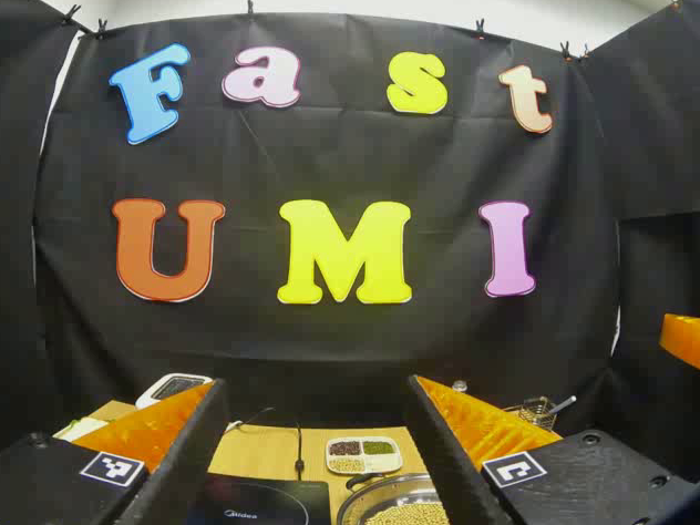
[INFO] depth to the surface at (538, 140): 94.8 cm.
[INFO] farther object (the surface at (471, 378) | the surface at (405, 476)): The surface at (471, 378).
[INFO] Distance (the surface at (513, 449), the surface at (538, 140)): 113.8 cm.
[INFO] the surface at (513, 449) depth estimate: 8.5 cm.
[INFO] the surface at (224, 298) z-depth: 83.6 cm.
